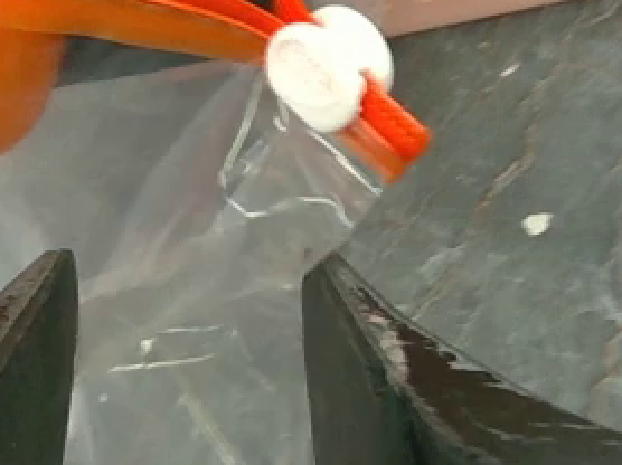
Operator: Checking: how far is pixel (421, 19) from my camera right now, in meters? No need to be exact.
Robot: Around 0.29 meters.
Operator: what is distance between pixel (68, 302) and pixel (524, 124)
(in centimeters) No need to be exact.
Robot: Around 17 centimeters.
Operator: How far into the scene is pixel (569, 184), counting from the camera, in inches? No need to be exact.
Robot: Around 10 inches.
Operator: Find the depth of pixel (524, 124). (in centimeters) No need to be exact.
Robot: Around 27 centimeters.
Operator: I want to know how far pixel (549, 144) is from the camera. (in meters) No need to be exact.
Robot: Around 0.26 meters.
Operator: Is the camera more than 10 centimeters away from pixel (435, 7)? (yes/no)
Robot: Yes.
